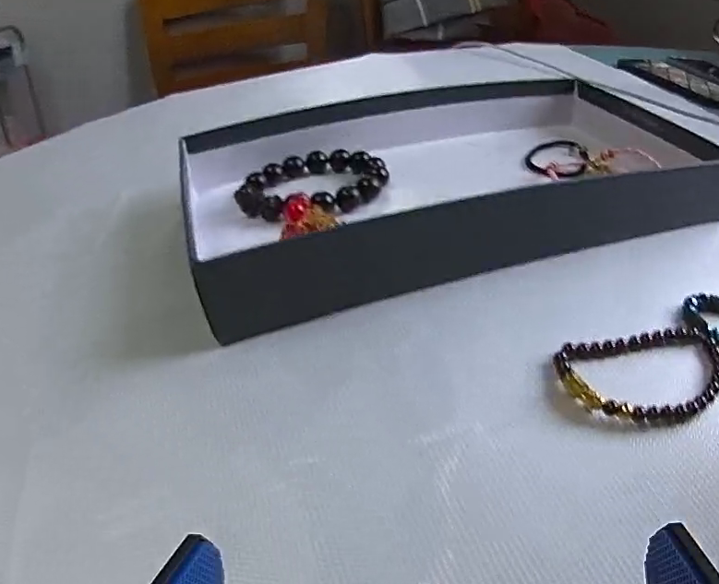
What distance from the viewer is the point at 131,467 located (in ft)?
0.604

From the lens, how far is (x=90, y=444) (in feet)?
0.641

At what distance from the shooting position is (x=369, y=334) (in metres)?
0.229

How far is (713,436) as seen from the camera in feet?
0.546

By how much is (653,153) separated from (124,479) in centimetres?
35.7

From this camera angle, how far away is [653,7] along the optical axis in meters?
1.080

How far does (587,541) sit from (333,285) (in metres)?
0.139

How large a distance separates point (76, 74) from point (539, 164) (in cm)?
121.1

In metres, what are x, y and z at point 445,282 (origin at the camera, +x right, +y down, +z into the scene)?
(0.038, -0.004, 0.252)

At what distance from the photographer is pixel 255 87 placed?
58.8cm

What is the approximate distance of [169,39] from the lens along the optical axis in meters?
1.155

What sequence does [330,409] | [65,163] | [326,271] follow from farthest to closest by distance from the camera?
1. [65,163]
2. [326,271]
3. [330,409]

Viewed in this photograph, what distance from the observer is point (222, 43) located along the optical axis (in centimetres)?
118.3

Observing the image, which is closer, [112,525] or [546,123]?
[112,525]

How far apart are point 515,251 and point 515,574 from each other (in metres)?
0.155

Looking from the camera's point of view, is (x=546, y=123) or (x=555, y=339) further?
(x=546, y=123)

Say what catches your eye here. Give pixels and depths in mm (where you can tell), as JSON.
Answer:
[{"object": "black bead bracelet", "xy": [313, 185]}, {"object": "dark red bead bracelet", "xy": [641, 375]}, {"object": "dark box", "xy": [437, 255], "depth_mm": 242}]

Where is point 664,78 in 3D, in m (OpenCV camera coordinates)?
(0.328, -0.255, 0.544)
